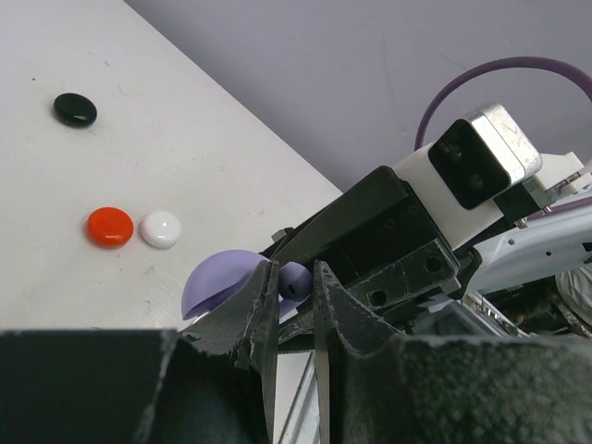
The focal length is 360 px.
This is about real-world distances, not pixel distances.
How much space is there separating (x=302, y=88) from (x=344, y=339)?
2.241ft

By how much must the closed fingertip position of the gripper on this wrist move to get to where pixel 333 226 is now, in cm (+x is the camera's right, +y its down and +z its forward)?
(2.0, -1.8, 4.5)

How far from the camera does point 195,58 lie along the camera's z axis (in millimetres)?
702

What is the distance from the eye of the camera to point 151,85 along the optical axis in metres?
0.59

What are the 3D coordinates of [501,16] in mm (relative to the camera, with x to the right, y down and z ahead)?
(305, -311, 531)

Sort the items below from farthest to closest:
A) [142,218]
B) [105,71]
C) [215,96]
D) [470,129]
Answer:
[215,96] → [105,71] → [142,218] → [470,129]

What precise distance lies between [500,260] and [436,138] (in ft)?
1.25

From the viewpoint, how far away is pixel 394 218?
0.670 ft

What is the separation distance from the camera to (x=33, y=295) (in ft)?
1.13

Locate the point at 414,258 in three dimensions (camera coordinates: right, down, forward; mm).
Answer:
(61, 17, 186)

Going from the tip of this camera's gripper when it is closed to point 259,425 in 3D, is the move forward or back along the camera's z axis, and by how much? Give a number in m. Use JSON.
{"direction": "back", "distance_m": 0.075}

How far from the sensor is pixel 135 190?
0.47m

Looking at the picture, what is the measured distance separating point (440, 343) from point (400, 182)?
0.560ft

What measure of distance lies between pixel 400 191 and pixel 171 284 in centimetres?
32.8

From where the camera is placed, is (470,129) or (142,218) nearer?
(470,129)

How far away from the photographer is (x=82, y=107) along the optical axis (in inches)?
18.41

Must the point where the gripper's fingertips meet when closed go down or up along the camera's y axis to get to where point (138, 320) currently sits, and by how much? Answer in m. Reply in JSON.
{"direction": "down", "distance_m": 0.085}

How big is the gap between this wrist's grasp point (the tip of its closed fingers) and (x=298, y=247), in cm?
4.0

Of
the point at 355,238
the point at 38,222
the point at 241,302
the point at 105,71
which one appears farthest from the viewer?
the point at 105,71

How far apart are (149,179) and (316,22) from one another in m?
0.39

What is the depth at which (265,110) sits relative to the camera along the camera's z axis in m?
0.73

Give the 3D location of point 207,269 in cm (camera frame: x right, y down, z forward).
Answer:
(-3.5, 1.7, 14.4)

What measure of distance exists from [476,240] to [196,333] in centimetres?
22.9

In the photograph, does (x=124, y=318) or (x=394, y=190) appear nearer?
(x=394, y=190)

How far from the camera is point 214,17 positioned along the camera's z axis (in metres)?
0.66

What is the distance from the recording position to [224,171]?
58.3 centimetres
